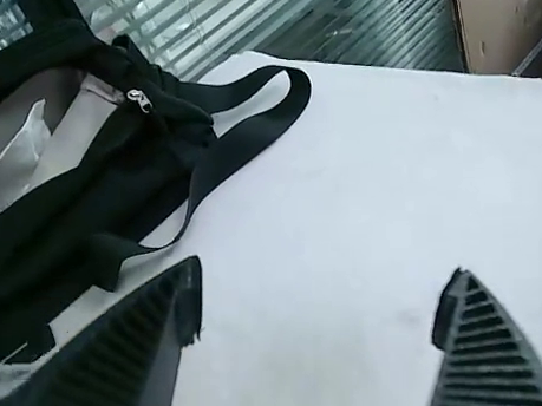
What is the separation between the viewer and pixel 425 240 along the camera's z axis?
0.410m

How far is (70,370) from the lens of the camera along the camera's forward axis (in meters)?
0.092

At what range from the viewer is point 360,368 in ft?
1.125

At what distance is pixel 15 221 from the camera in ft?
1.417

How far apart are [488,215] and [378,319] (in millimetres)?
119

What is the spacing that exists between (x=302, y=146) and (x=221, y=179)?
0.307ft

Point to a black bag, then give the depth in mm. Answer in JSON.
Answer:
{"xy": [39, 172], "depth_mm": 481}

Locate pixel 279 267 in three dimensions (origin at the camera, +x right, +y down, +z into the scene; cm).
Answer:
(0.7, 5.3, 43.9)

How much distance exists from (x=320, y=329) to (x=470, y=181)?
0.178 metres

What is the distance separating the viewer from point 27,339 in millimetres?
444

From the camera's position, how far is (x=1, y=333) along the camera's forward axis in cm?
44.5

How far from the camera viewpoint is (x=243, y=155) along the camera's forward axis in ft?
1.815

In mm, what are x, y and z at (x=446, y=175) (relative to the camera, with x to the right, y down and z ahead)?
(148, -23, 458)

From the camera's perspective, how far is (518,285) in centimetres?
34.8

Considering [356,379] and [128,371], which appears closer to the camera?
[128,371]

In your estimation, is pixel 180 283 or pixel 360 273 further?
pixel 360 273

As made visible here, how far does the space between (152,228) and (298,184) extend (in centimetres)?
14.6
